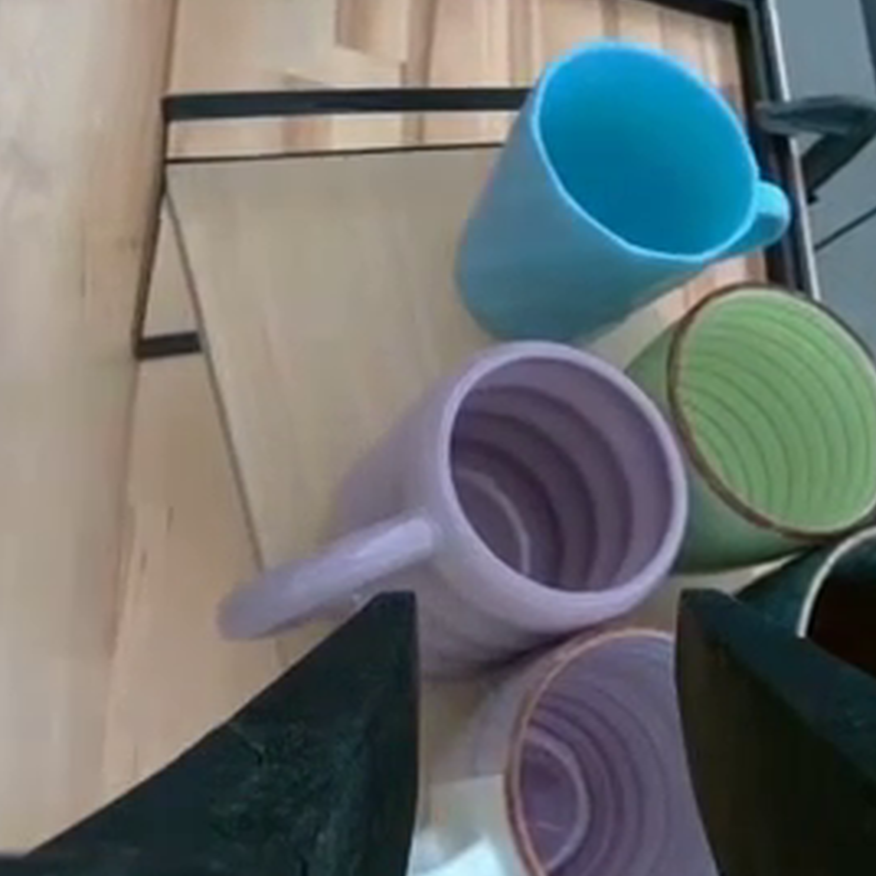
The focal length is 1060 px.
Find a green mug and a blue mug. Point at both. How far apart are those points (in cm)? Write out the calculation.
Green mug: pixel (763, 377), depth: about 35.4 cm
Blue mug: pixel (586, 246), depth: about 35.9 cm
Offset in the image plane: about 7.4 cm
Depth offset = 35.9 - 35.4 = 0.5 cm
Total distance = sqrt(offset in the image plane^2 + depth offset^2) = sqrt(7.4^2 + 0.5^2) = 7.4 cm
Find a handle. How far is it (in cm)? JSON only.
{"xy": [318, 583], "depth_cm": 28.5}
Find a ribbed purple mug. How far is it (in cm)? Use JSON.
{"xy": [586, 864], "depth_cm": 35.2}
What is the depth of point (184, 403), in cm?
53.3
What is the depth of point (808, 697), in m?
0.079
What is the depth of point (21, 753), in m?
0.456
